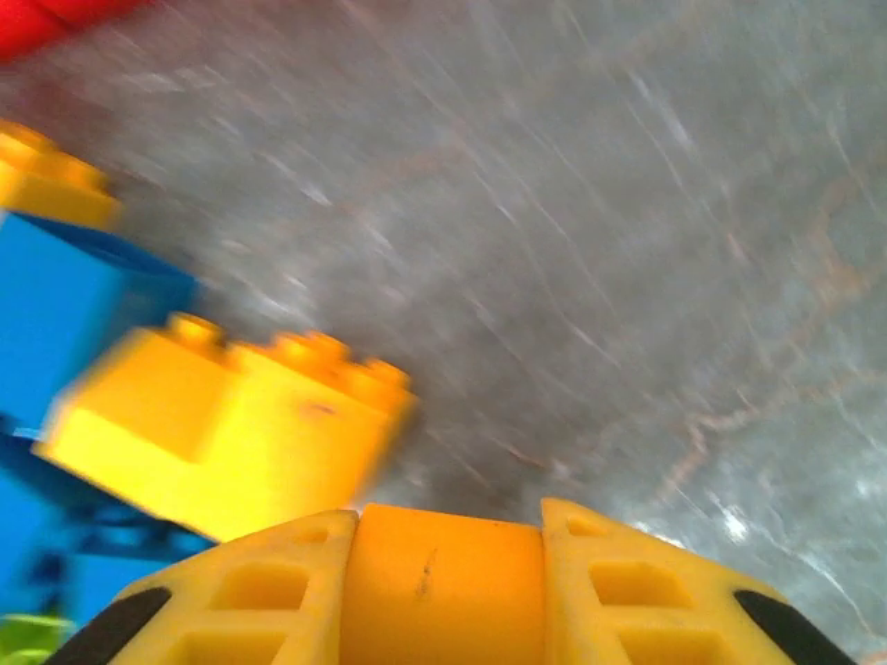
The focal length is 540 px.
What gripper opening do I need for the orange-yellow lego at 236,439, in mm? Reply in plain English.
Approximately 39 mm.
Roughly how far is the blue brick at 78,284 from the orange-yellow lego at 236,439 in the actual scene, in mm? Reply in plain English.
46 mm or so.
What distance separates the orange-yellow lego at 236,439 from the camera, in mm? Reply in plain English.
The camera is 107 mm from the orange-yellow lego at 236,439.
